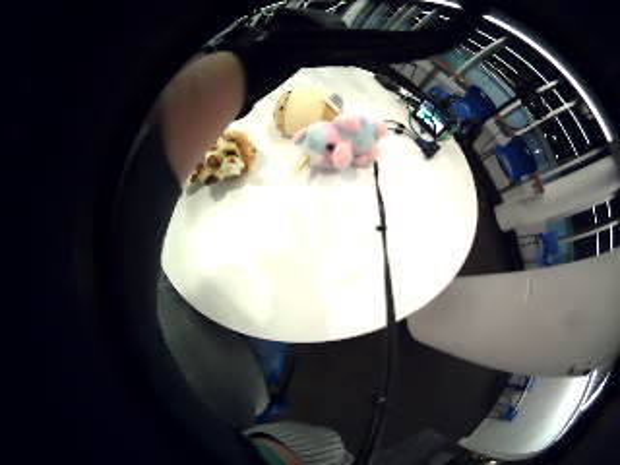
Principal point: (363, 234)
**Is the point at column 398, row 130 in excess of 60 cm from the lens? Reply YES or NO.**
NO

